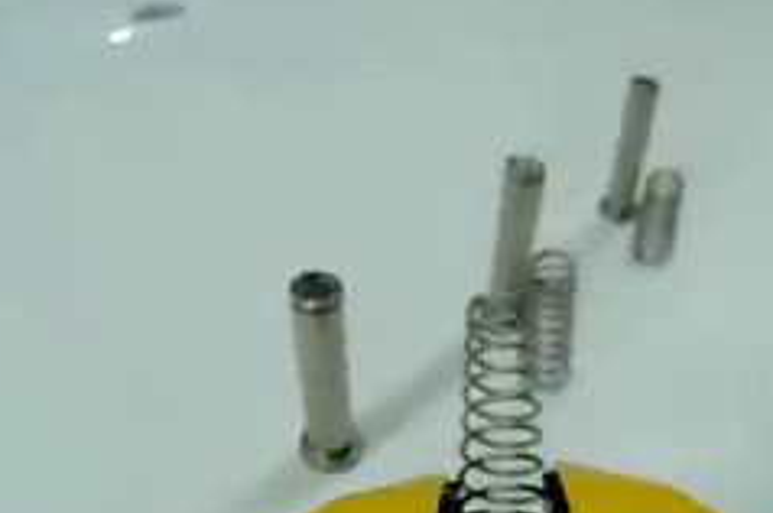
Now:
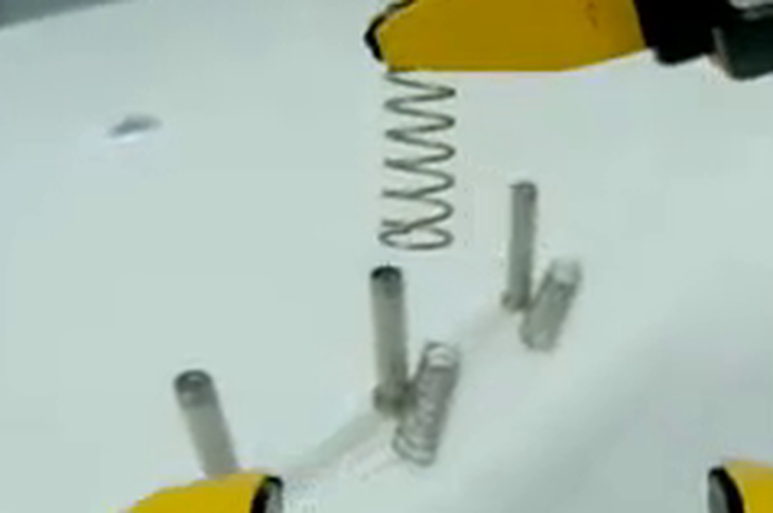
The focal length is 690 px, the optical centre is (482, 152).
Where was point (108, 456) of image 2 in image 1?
[171, 383]
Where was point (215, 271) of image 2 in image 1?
[275, 167]
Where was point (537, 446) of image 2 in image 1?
[669, 365]
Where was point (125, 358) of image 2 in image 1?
[178, 265]
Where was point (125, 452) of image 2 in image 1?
[191, 378]
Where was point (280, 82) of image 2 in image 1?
out of view
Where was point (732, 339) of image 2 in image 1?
out of view
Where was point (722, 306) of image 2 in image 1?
out of view
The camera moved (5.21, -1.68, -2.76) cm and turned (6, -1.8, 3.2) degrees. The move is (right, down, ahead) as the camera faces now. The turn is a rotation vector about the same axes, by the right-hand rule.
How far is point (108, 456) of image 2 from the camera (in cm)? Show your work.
Same point in image 1: (171, 383)
Lens distortion: too large to triangulate
Depth by eye ≈ 20.6 cm
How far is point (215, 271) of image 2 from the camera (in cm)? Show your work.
Same point in image 1: (275, 167)
Lens distortion: too large to triangulate
Depth by eye ≈ 32.0 cm
